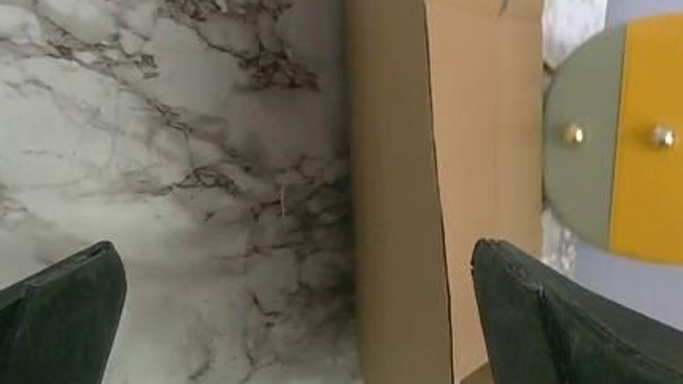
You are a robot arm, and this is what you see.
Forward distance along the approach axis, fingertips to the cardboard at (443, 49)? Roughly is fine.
Around 0.30m
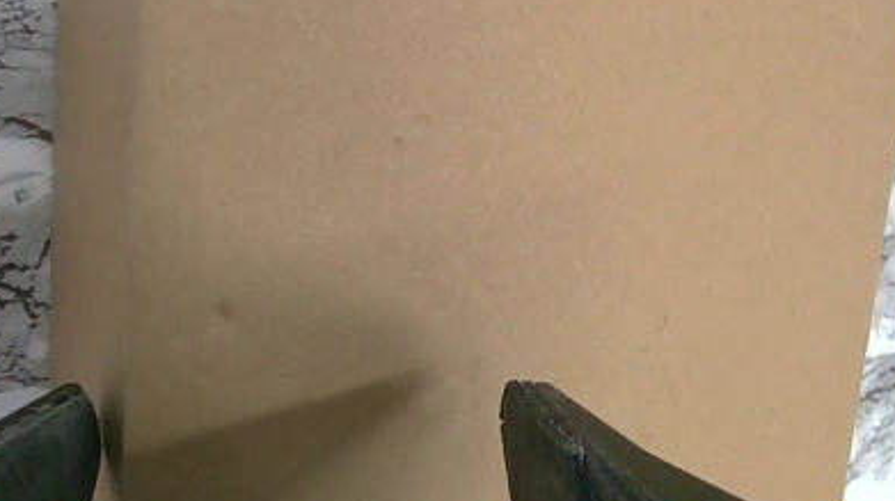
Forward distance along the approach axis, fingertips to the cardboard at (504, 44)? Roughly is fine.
Around 0.05m
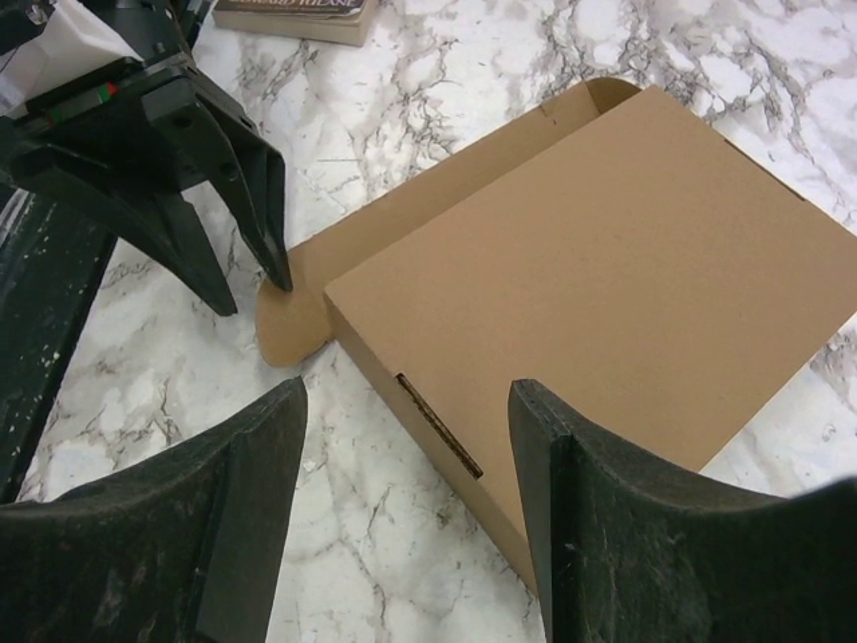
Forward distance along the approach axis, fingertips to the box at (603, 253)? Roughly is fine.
Around 0.13m
